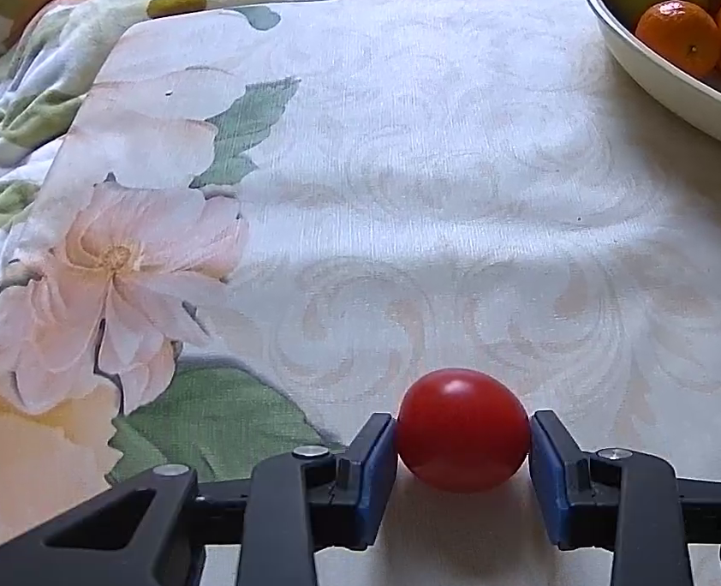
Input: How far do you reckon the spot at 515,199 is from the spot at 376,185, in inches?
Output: About 1.9 inches apart.
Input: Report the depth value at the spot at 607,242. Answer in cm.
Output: 19.6 centimetres or so.
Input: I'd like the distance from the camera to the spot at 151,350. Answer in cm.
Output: Close to 18.9 centimetres.
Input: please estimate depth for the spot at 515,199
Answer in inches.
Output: Estimated at 8.3 inches.
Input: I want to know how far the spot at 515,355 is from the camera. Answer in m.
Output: Approximately 0.177 metres.
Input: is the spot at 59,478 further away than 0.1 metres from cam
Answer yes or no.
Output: yes
